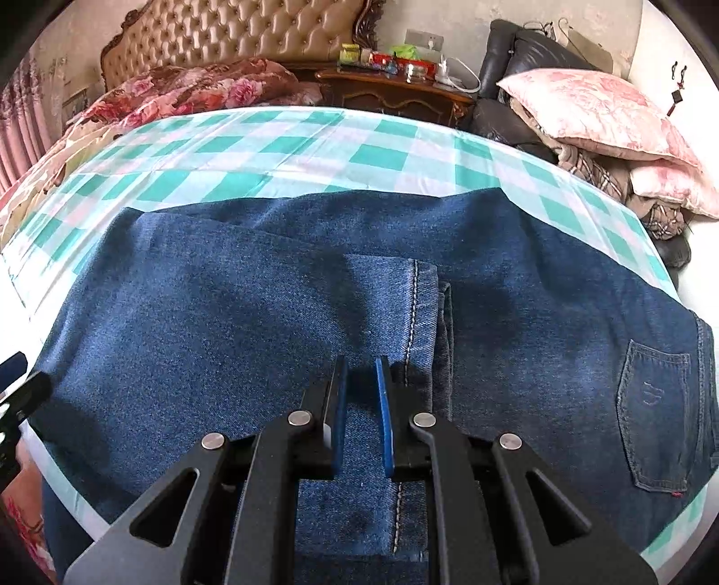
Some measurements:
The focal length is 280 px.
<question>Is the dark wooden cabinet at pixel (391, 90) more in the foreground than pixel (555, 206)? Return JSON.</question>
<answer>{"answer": false}</answer>
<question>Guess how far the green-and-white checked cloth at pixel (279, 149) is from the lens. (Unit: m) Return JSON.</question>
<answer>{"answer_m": 0.289}</answer>
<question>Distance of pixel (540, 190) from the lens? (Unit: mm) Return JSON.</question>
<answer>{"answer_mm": 285}</answer>
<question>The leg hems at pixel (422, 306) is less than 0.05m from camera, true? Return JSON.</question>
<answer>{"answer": false}</answer>
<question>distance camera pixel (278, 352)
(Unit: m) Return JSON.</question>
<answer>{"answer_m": 0.127}</answer>
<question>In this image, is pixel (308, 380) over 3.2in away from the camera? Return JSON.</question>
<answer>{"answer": true}</answer>
